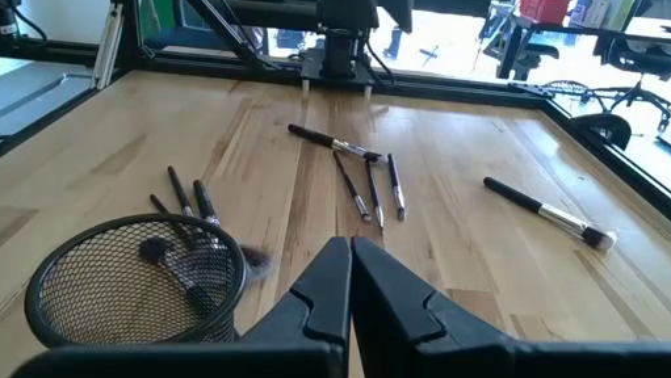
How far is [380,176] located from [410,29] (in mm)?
198

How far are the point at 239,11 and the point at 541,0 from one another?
174.2 cm

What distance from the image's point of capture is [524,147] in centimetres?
60.7

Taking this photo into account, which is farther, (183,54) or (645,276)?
(183,54)

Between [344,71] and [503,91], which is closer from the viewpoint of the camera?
[344,71]

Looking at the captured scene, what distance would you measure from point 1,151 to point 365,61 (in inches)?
21.61

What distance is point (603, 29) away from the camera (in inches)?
84.12

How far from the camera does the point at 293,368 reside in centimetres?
3.4

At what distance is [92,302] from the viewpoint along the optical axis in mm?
209

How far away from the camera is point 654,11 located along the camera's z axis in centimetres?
300.8

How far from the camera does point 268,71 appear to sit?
73.2 centimetres

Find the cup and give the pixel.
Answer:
[134, 292]

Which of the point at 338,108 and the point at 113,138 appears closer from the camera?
the point at 113,138

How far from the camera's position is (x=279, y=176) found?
1.517ft

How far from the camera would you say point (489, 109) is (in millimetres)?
742

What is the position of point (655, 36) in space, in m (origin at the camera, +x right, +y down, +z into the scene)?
(1.568, -0.752, 2.127)

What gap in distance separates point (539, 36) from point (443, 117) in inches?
115.58

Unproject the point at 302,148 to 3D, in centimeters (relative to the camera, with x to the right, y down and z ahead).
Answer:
(-4.1, -5.0, 52.6)
